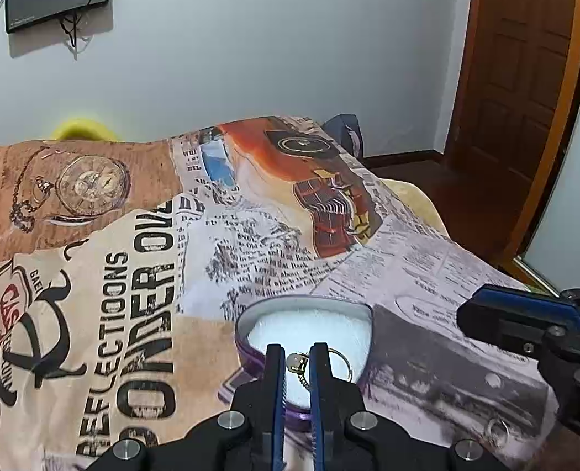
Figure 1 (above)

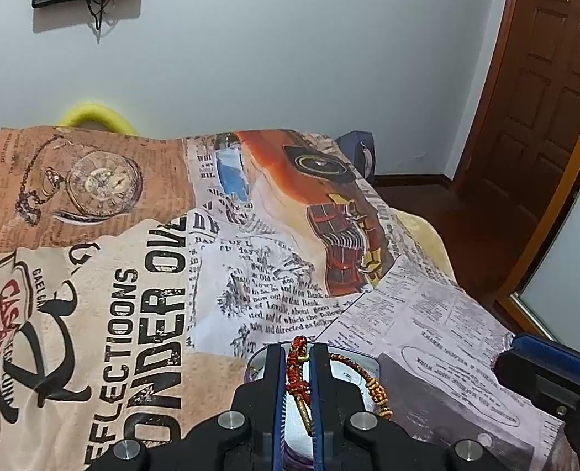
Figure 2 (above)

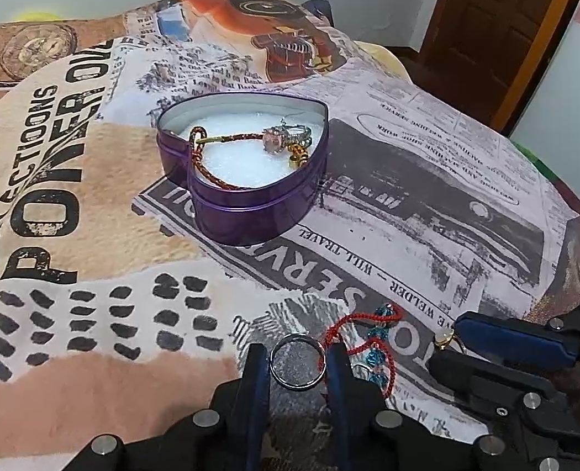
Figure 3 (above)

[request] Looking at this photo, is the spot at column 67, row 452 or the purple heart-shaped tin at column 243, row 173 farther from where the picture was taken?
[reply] The purple heart-shaped tin at column 243, row 173.
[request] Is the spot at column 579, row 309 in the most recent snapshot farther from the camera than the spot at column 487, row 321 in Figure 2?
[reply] Nope.
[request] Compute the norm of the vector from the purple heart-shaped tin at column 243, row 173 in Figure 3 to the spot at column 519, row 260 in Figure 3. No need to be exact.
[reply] 161 mm.
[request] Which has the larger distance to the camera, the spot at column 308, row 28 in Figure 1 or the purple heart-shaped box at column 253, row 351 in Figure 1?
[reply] The spot at column 308, row 28 in Figure 1.
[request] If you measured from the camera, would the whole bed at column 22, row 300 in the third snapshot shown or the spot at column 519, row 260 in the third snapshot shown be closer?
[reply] The whole bed at column 22, row 300 in the third snapshot shown.
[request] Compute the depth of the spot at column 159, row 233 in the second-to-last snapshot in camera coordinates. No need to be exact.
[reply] 343 mm.
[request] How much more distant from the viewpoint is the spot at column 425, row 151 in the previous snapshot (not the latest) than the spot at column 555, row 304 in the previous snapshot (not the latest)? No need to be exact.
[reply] 1014 mm.
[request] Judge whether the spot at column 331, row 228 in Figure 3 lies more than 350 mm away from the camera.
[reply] Nope.
